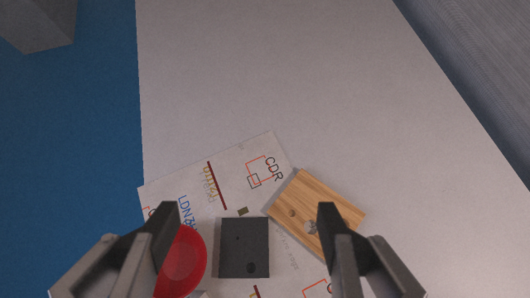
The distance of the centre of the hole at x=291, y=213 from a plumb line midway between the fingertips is 5.7 cm.
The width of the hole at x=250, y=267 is 1.5 cm.
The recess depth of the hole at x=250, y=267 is 0.7 cm.
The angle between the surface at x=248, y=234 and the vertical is 90°.
